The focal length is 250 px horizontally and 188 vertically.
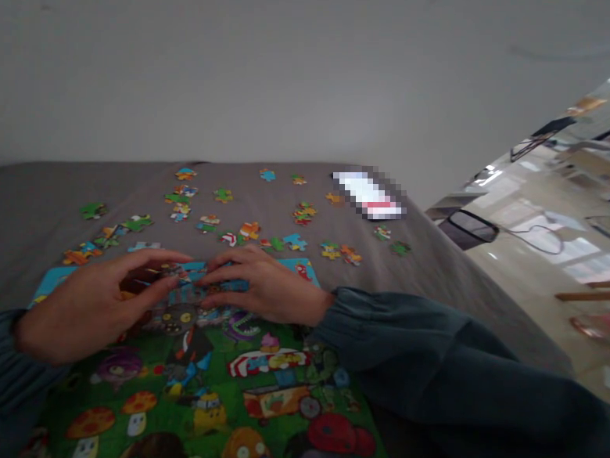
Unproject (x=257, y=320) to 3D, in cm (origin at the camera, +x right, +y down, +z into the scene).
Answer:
(-5.2, 12.8, 27.3)

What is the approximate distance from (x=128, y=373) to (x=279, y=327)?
5.59 inches

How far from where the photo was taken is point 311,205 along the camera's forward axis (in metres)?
0.44

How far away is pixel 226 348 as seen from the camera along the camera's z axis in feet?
0.80

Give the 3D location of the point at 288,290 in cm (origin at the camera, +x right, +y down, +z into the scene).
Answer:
(-1.7, 7.5, 24.1)

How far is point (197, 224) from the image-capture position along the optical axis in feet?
1.09

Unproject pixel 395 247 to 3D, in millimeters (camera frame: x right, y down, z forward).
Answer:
(136, 37, 426)

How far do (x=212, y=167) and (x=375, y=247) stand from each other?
0.33m

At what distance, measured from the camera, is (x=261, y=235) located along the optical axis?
35.7 centimetres

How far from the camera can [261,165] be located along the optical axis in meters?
0.47

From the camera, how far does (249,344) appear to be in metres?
0.25

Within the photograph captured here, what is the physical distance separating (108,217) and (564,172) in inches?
210.05

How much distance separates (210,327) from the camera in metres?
0.25

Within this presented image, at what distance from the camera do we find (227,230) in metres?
0.34

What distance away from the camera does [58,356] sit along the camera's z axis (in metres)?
0.15

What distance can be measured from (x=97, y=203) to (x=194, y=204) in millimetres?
126

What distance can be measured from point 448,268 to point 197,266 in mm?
367
